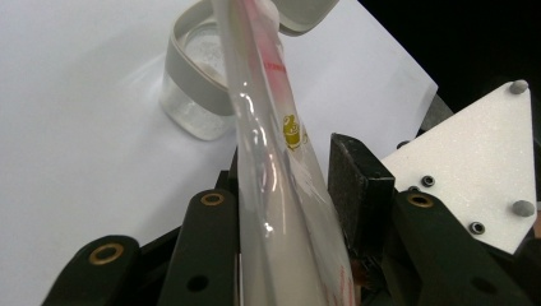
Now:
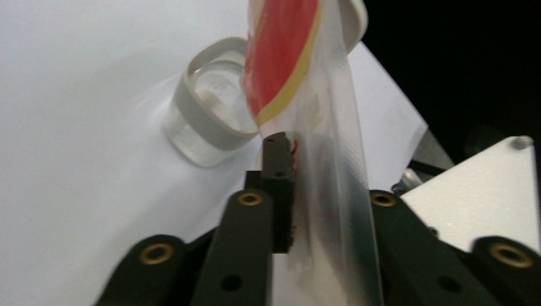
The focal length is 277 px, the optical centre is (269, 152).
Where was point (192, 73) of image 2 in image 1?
[180, 36]
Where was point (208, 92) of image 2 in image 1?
[204, 64]
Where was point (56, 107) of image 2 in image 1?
[50, 90]
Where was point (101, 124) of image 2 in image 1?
[97, 104]
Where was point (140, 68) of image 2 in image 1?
[132, 45]
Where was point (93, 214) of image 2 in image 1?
[99, 194]
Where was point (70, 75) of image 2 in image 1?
[61, 58]
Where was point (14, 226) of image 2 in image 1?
[22, 209]
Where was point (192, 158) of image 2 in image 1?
[193, 132]
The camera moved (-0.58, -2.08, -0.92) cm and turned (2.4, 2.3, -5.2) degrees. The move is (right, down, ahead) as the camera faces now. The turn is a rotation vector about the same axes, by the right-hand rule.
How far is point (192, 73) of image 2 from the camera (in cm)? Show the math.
Same point in image 1: (180, 36)
Lens distortion: small
With the camera's turn undone = (180, 36) rotated by (-2.4, -2.3, 5.2) degrees = (180, 40)
Shift in y = 40 - 73 = -33 px
Pixels from centre = 40 - 152 = -112 px
Depth = (focal length × move down - pixels from centre × move ahead) / shift = (277 × (-2.08) - (-112) × (-0.92)) / (-33) = (-576.16 - 103.04) / (-33) = -679.2 / (-33) = 20.6 cm
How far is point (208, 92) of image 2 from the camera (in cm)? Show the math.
Same point in image 1: (204, 64)
Lens distortion: small
With the camera's turn undone = (204, 64) rotated by (-2.4, -2.3, 5.2) degrees = (201, 70)
Shift in y = 70 - 92 = -22 px
Pixels from centre = 70 - 152 = -82 px
Depth = (focal length × move down - pixels from centre × move ahead) / shift = (277 × (-2.08) - (-82) × (-0.92)) / (-22) = (-576.16 - 75.44) / (-22) = -651.6 / (-22) = 29.6 cm
